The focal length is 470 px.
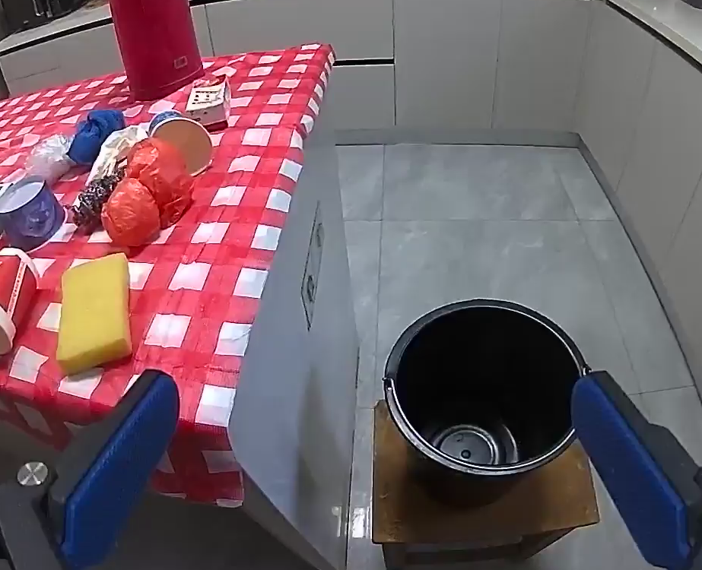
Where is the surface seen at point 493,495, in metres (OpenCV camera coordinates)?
(0.191, 0.294, 0.576)

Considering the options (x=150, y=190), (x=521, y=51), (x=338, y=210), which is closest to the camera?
(x=150, y=190)

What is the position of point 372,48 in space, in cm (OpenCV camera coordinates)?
(8.0, -96.0, 172.2)

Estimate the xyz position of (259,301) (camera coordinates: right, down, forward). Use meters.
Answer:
(-0.071, 0.013, 0.359)

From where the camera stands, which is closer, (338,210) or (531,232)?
(338,210)

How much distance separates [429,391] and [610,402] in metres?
0.598

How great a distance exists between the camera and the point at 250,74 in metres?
0.671

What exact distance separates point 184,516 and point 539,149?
2037mm

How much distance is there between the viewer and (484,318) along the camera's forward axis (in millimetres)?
593

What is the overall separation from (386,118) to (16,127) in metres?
1.597

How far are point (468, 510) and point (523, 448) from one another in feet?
0.410

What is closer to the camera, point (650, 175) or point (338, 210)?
point (338, 210)

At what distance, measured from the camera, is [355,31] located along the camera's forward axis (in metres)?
1.671

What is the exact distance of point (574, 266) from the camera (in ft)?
4.911

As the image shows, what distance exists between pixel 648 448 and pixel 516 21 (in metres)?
1.938

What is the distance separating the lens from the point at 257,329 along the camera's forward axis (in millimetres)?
359

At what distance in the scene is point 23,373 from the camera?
312 millimetres

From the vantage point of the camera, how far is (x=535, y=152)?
1.978m

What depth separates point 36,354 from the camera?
324 millimetres

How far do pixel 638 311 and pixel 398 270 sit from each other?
83.2 cm

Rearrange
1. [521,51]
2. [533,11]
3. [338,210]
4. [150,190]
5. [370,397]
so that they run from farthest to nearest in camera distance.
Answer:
[521,51] > [533,11] > [370,397] > [338,210] > [150,190]

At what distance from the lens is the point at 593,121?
1.710 metres

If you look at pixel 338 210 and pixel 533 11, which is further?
pixel 533 11
